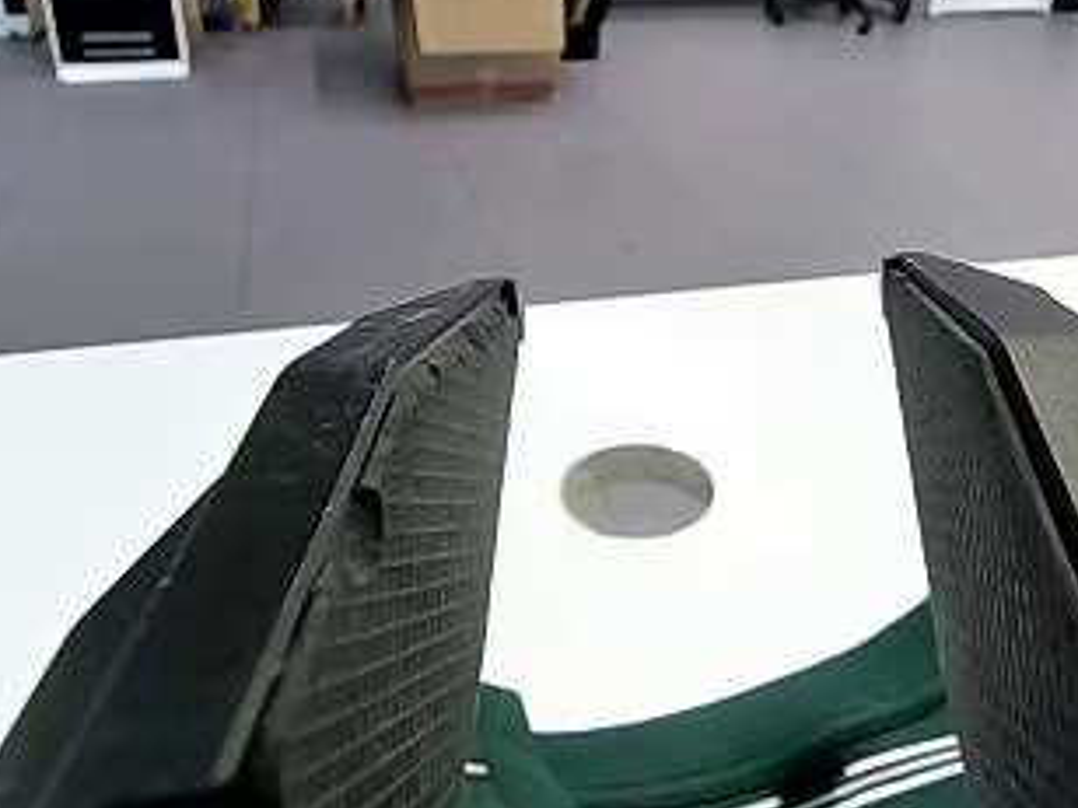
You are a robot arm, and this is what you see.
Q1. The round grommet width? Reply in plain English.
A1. In reality, the round grommet is 5.4 centimeters wide.

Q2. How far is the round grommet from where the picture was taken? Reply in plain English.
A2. The depth of the round grommet is 38.2 centimeters.

